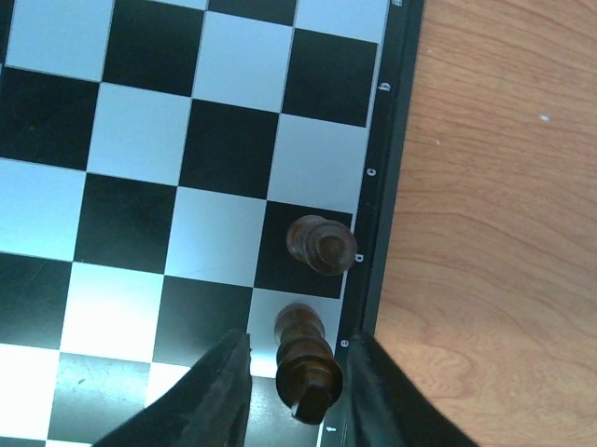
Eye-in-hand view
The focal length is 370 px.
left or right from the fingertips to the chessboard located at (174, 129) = left
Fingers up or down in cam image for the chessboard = up
